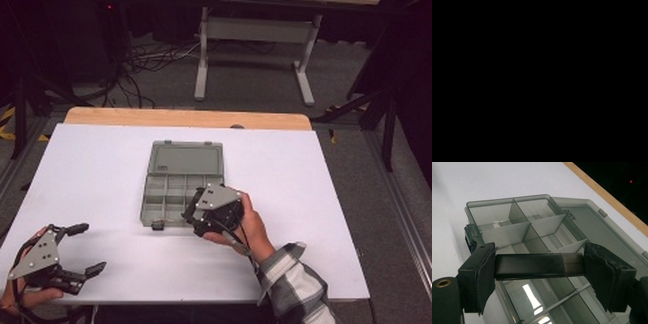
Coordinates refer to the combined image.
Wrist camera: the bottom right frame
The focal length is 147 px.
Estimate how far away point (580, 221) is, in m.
0.28
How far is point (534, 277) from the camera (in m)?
0.08
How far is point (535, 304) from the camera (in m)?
0.17
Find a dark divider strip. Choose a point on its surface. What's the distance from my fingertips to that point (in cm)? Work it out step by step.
Where the fingertips would meet: at (539, 251), depth ≈ 11.2 cm
Dark divider strip: at (538, 266), depth ≈ 8.5 cm
Forward = object depth - fingertip depth = 8.5 - 11.2 = -2.7 cm
Right of the fingertips ≈ -0.3 cm
Down from the fingertips ≈ 0.7 cm
Total distance = sqrt(forward^2 + right^2 + down^2) = sqrt((-2.7)^2 + (-0.3)^2 + 0.7^2) = 2.8 cm
